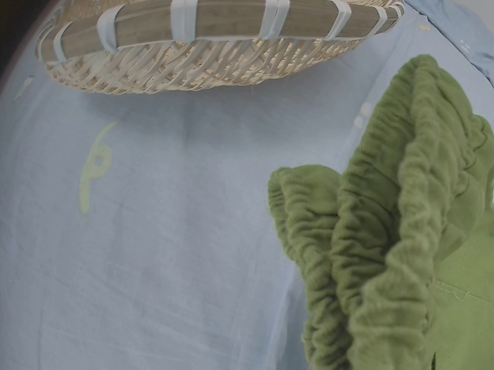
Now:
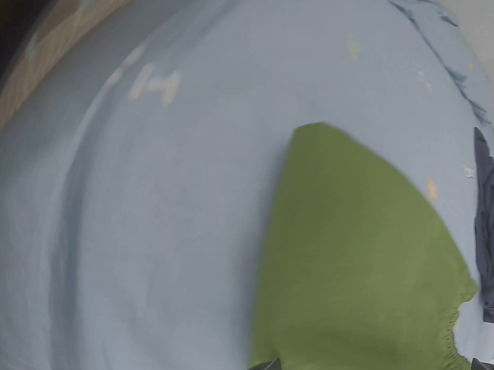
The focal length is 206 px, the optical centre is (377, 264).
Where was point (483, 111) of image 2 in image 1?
out of view
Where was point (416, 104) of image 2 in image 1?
out of view
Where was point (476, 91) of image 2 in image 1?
out of view
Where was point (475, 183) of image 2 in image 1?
out of view
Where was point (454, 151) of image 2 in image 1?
out of view
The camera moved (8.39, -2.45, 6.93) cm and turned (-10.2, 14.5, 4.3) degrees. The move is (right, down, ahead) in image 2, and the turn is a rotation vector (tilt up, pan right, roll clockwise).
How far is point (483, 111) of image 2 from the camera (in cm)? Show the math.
Match in image 1: out of view, so can't triangulate
Depth by eye: about 59.6 cm
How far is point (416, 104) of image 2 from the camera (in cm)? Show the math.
Match in image 1: out of view, so can't triangulate
Depth by eye: about 28.1 cm
